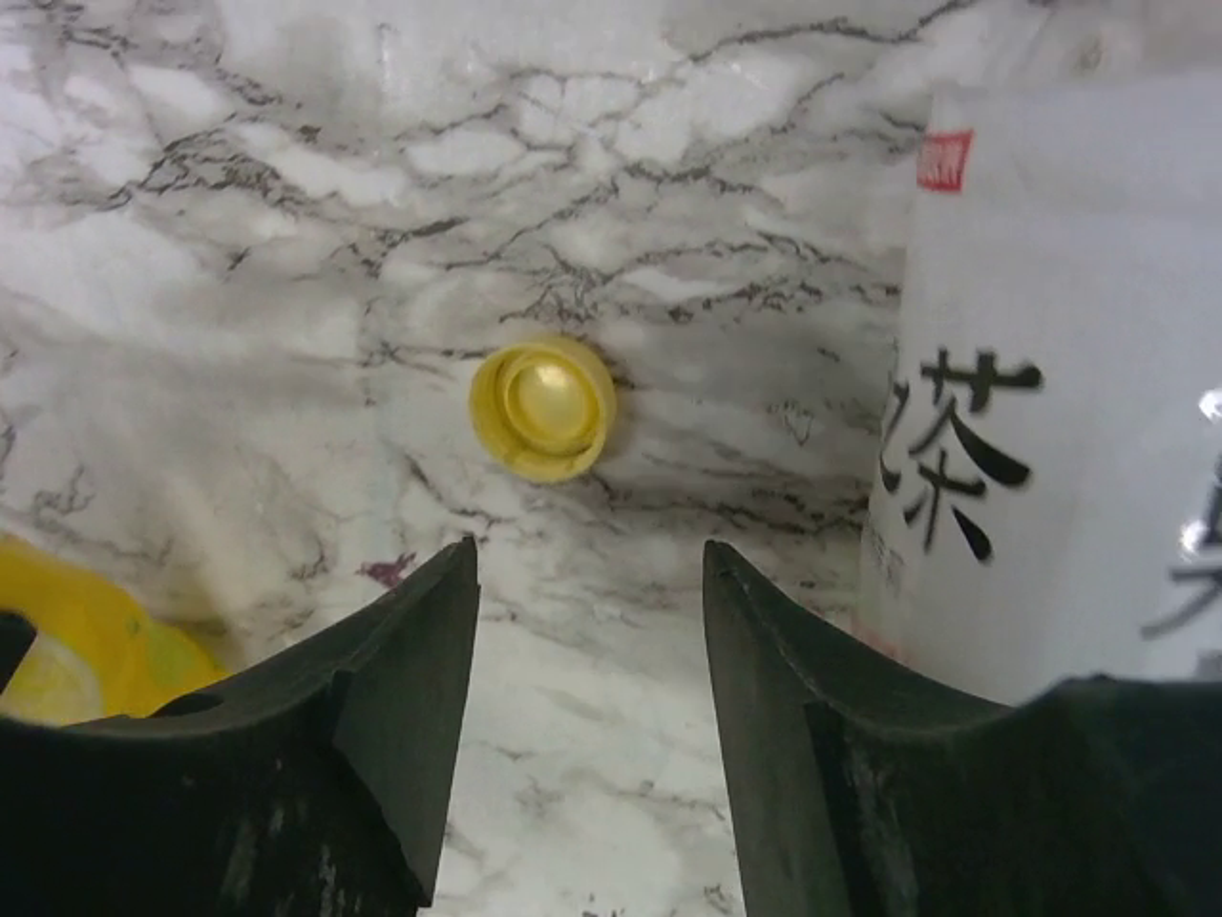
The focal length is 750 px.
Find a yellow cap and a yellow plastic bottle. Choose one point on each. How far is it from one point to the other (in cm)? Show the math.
Yellow cap: pixel (541, 405), depth ≈ 16.5 cm
Yellow plastic bottle: pixel (100, 660), depth ≈ 17.1 cm
Gap in the image plane ≈ 11.8 cm
Depth gap = 17.1 − 16.5 = 0.6 cm
Straight-line distance = √(gap in the image plane² + depth gap²) = √(11.8² + 0.6²) = 11.8 cm
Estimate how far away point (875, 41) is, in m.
0.12
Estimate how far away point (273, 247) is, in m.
0.17
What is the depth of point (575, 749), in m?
0.21
